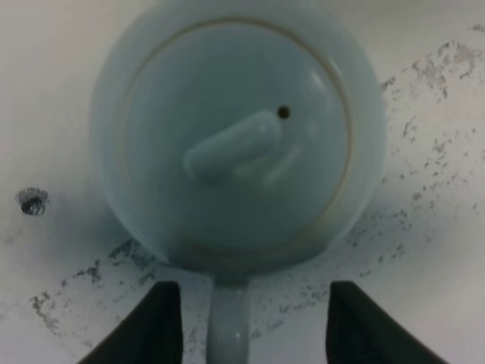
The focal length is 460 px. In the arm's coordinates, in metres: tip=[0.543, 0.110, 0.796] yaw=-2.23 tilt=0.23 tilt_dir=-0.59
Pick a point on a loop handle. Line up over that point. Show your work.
Loop handle: pixel (228, 327)
Going straight down, the gripper lands at: (257, 242)
Gap right in the image ~ -0.012 m
Gap up in the image ~ -0.033 m
Image right, in the arm's axes = (cos(yaw), sin(yaw)) = (cos(-2.23), sin(-2.23)) = (-0.612, -0.790)
Image up, in the arm's axes = (-sin(yaw), cos(yaw)) = (0.790, -0.612)
Move = gap right * image right + gap up * image up = -0.012 * (-0.612, -0.790) + (-0.033) * (0.790, -0.612) = (-0.019, 0.030) m
Goal = tip + move = (0.543, 0.110) + (-0.019, 0.030) = (0.524, 0.140) m
Distance to move = sqrt((-0.019)**2 + 0.030**2) = 0.036 m
Lined up before the move (within 0.02 m)? 0.036 >= 0.02, so no
